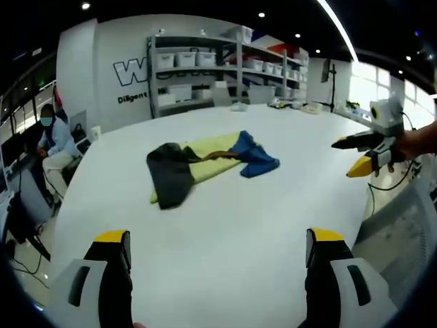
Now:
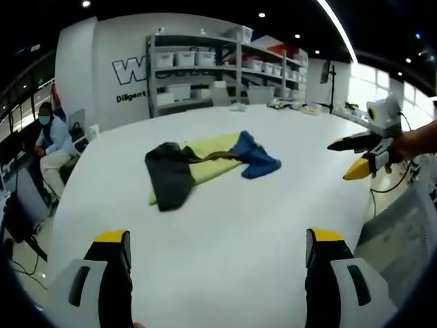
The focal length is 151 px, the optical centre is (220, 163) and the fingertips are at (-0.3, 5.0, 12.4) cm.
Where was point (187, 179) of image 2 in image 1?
[187, 178]
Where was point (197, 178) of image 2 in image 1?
[196, 177]
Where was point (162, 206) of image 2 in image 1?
[163, 204]
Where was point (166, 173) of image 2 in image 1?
[167, 173]
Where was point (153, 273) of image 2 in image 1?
[153, 269]
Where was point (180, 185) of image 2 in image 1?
[181, 184]
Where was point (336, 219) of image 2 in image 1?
[337, 218]
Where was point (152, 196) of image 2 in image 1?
[153, 195]
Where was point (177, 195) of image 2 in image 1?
[178, 194]
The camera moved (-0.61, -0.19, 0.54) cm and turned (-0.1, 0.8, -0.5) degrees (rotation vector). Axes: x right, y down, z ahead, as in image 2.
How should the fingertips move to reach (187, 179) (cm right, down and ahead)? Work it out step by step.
Match in image 1: (187, 178)
Lens distortion: small
Without the rotation = (187, 178) rotated by (0.1, -0.8, 0.5) degrees = (185, 177)
Shift in x = 185 - 187 = -2 px, too small to triangulate
Depth ≈ 32.0 cm
Right of the camera ≈ -7.2 cm
Down from the camera ≈ 3.5 cm
Offset = (right, down, depth) - fingertips = (-7.2, 3.5, 32.0) - (-0.3, 5.0, 12.4) = (-6.9, -1.5, 19.6) cm
Would closing now pinch that exact spot? no
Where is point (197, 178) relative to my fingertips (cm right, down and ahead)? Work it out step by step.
Match in image 1: (196, 177)
Lens distortion: small
Without the rotation = (196, 177) rotated by (0.1, -0.8, 0.5) degrees = (194, 177)
Shift in x = 194 - 197 = -3 px, too small to triangulate
Depth ≈ 33.8 cm
Right of the camera ≈ -5.4 cm
Down from the camera ≈ 3.5 cm
Offset = (right, down, depth) - fingertips = (-5.4, 3.5, 33.8) - (-0.3, 5.0, 12.4) = (-5.1, -1.5, 21.4) cm
Would closing now pinch that exact spot? no
